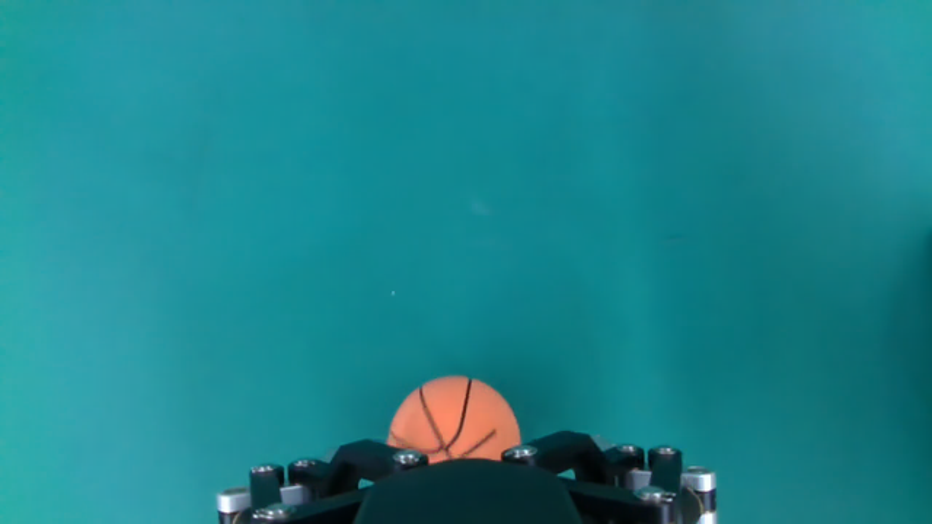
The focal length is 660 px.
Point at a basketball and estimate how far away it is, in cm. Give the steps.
Pixel: (455, 422)
Edges: (392, 422), (515, 416)
Apparent span = √((515 - 392)² + (422 - 416)²) = 123 px
True span ≈ 5.3 cm
Depth = focal length · true span / apparent span = 660 · 5.3 / 123 = 28.4 cm
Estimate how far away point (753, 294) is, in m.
0.325
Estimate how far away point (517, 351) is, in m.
0.327
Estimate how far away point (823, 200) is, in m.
0.325
